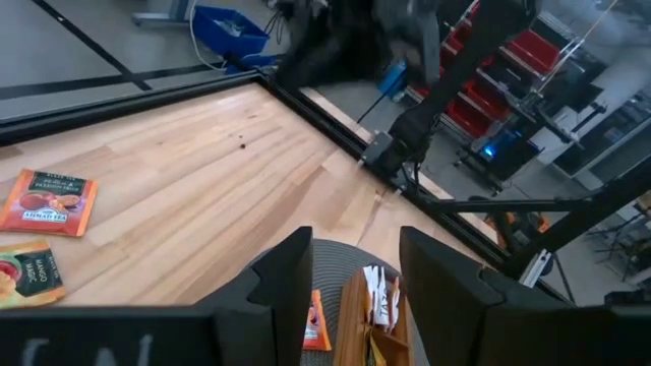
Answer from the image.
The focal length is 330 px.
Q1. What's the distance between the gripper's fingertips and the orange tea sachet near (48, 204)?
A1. Something like 358 mm.

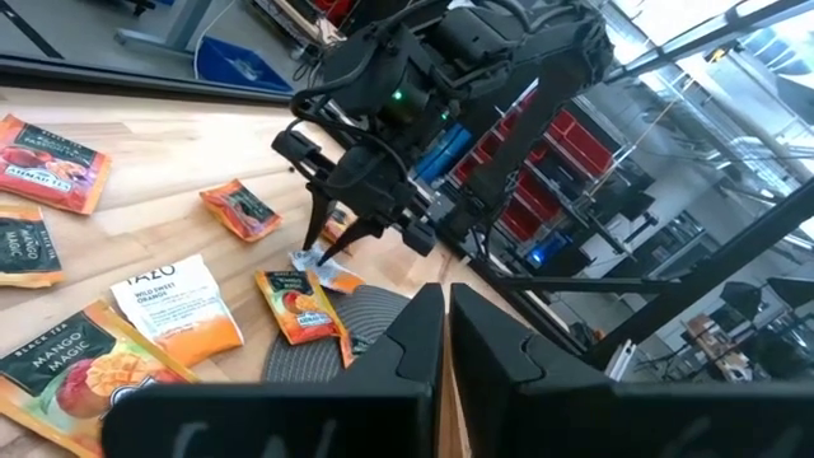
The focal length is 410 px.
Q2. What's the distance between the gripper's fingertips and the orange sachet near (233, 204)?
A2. Something like 346 mm.

